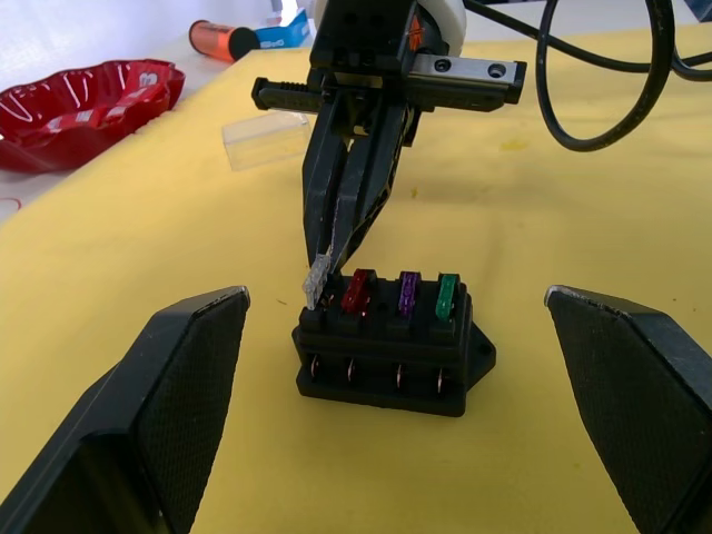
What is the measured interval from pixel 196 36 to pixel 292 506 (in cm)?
65.6

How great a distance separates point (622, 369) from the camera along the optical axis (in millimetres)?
74

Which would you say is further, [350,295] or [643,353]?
[350,295]

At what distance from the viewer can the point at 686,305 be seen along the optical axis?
172mm

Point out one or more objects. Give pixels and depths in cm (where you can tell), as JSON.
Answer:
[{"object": "black fuse box", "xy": [389, 354], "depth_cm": 15.6}, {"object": "clear cover", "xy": [265, 140]}]

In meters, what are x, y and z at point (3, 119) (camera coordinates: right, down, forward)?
(-0.374, -0.152, 0.457)

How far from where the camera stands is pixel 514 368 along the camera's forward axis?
165 millimetres

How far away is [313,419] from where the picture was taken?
0.163 m

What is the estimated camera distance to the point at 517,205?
0.244 meters

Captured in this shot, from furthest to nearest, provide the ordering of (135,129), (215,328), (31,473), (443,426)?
(135,129) > (443,426) > (215,328) > (31,473)

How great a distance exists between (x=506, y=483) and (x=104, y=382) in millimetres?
118

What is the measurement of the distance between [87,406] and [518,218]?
0.218 m

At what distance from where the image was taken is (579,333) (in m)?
0.089

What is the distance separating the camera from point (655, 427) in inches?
2.61

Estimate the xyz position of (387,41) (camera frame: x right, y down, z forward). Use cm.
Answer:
(1.1, -8.2, 16.2)

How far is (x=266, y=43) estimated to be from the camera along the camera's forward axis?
0.600 m

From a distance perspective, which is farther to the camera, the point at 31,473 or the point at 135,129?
the point at 135,129

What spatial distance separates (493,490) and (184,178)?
12.43 inches
